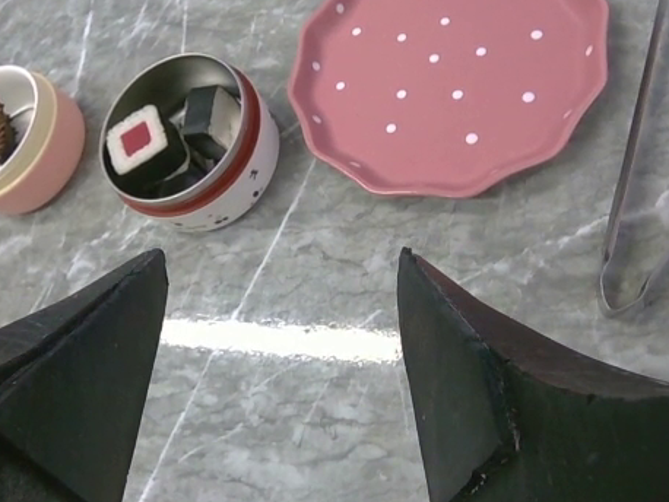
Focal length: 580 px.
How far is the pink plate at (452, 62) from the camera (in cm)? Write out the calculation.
Real size ≈ 18.9 cm
Opposite edges: (295, 62), (605, 62)
Apparent size = 605 - 295 = 310 px
Depth = focal length * real size / apparent size = 580 * 18.9 / 310 = 35.4 cm
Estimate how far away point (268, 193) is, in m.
0.39
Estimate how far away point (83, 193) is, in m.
0.46
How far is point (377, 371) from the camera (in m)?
0.32
